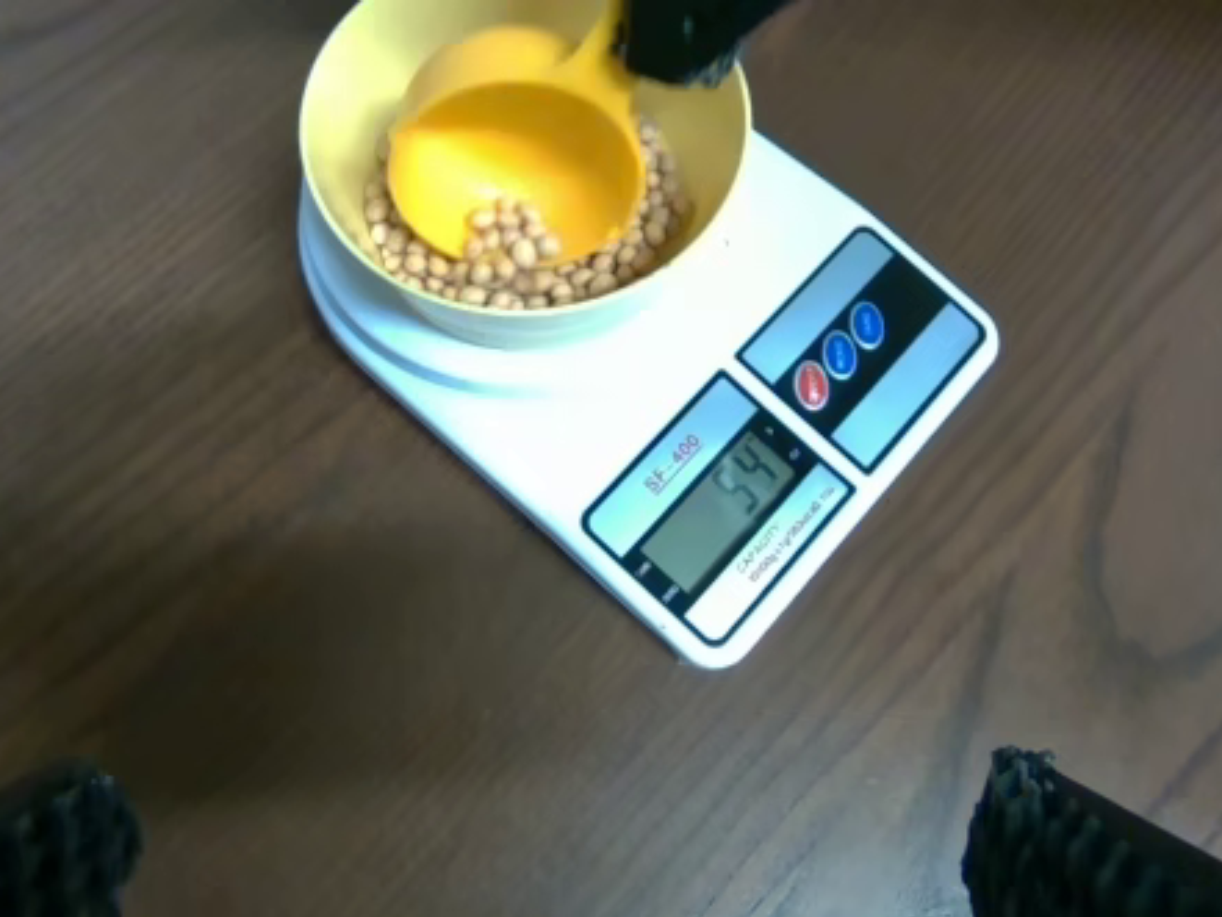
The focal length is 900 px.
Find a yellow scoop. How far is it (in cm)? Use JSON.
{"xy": [516, 128], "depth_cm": 22.9}
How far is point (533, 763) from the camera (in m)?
0.260
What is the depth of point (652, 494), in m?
0.266
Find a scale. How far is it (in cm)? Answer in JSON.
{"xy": [696, 441], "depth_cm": 27.2}
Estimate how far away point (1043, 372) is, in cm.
30.2
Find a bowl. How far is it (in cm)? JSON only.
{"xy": [344, 126], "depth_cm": 25.4}
